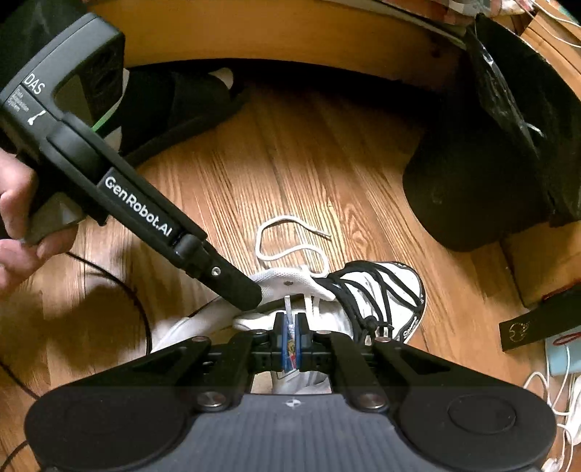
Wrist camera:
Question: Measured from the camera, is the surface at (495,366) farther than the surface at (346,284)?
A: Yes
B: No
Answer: A

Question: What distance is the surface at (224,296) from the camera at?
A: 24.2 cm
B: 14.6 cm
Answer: B

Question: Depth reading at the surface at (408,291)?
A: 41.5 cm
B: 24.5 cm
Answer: B

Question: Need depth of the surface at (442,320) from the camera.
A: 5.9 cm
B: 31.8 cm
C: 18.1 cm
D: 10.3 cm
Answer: B

